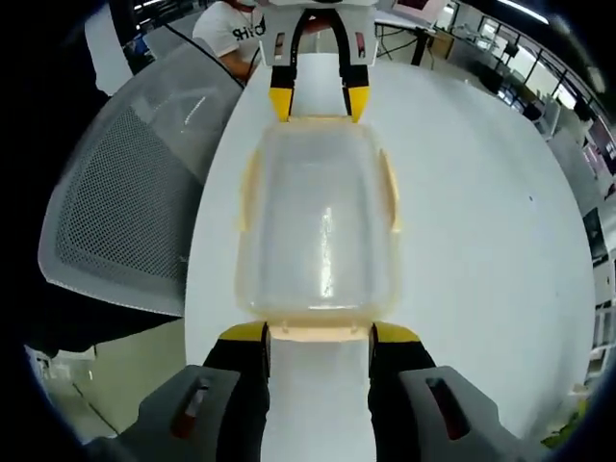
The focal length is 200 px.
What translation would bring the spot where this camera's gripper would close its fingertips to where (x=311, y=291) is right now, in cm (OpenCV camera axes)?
(-1.5, -0.7, 4.3)

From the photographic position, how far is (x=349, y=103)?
16.2 centimetres

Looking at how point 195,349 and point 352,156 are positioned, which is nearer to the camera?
point 195,349

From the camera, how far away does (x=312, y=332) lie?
0.363ft

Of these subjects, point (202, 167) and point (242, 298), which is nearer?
point (242, 298)

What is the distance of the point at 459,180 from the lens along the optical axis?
241mm

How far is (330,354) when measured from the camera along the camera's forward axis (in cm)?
16.5

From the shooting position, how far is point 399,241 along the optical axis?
206mm

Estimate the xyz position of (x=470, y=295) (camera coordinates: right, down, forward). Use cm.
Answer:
(18.0, 7.1, 18.1)

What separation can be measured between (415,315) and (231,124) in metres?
0.372

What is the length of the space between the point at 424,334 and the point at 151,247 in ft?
1.015

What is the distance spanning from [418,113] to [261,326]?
408 mm

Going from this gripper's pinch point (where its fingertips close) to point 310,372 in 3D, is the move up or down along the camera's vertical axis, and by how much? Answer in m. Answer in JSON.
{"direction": "down", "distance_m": 0.074}

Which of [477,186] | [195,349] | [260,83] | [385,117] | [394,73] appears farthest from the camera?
[394,73]

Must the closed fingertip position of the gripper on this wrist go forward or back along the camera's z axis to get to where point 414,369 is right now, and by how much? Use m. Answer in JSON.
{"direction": "back", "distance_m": 0.068}

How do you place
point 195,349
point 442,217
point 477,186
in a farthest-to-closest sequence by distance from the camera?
point 477,186 → point 442,217 → point 195,349

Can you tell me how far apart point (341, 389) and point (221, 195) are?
0.826ft

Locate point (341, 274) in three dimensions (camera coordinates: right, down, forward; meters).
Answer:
(0.022, 0.036, 0.178)

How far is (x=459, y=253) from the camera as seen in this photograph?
200 mm

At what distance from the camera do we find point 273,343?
0.170m

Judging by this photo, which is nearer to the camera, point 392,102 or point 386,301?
point 386,301

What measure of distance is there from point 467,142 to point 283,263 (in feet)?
1.258

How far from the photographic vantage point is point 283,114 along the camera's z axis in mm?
168

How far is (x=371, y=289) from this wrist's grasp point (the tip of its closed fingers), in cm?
6.3

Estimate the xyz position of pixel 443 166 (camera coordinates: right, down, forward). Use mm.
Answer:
(189, -102, 249)

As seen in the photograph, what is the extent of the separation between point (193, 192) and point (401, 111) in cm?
37.4

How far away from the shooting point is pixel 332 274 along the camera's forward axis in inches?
6.99
